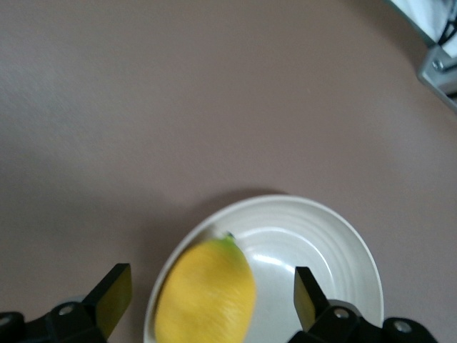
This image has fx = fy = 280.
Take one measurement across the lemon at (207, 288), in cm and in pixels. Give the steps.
Actual size ≈ 5.9 cm
Endpoints: (161, 288), (255, 288)
Apparent size = 255 - 161 = 94 px
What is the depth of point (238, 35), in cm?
23.8
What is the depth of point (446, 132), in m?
0.299
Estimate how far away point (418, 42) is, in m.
0.291
